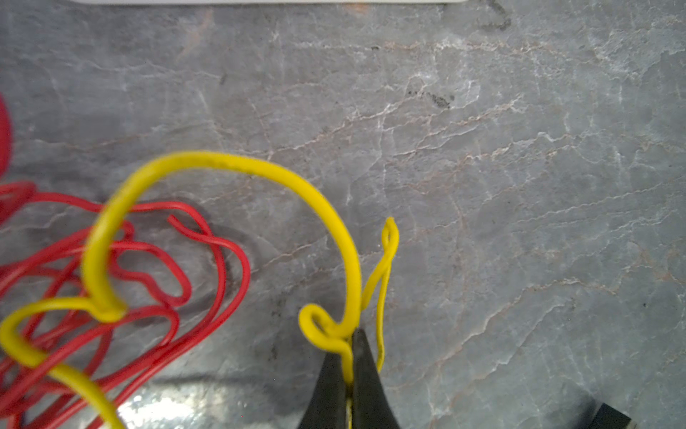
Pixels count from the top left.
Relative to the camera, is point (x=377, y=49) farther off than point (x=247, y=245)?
Yep
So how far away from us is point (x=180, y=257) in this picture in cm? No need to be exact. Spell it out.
Ten centimetres
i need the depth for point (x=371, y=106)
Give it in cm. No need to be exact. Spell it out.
Twelve centimetres
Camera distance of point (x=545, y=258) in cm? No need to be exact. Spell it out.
Fourteen centimetres
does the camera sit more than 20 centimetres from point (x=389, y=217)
Nope
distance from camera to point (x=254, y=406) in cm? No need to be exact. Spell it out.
Ten centimetres
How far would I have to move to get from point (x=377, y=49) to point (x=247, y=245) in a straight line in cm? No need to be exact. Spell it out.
Eleven centimetres
